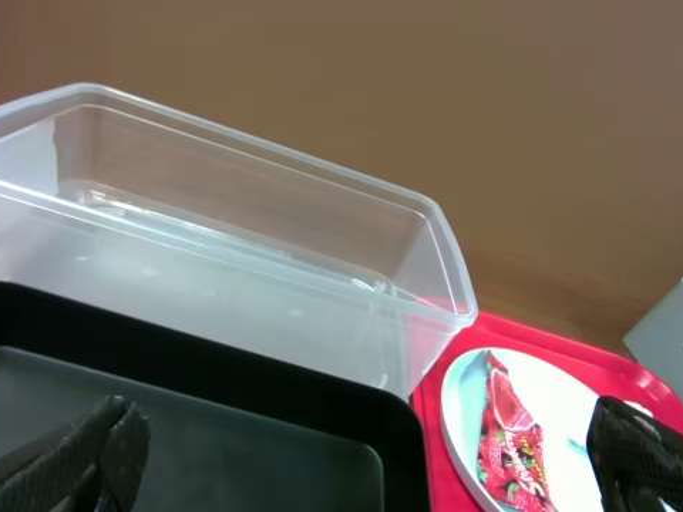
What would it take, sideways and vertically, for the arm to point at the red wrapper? right by 9.7 cm, down by 18.9 cm
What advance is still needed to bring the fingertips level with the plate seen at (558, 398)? roughly 23.4 cm
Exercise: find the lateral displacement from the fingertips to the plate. right by 16.5 cm
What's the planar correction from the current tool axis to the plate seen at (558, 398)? right by 16.5 cm, down by 21.3 cm
